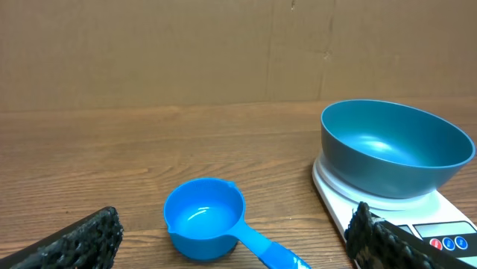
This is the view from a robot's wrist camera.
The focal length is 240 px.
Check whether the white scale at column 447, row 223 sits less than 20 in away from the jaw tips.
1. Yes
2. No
1
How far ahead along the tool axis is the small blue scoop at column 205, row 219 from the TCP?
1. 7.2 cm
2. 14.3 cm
2
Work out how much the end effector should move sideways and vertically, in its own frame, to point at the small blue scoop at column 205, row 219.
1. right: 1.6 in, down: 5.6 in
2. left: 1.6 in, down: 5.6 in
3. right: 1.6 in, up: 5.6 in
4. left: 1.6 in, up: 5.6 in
2
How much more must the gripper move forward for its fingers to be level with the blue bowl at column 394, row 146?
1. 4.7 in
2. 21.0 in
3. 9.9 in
3
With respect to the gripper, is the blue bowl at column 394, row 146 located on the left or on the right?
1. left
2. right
2
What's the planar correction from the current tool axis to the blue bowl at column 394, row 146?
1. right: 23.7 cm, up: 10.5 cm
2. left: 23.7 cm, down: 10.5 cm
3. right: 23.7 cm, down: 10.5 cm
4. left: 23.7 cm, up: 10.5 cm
3
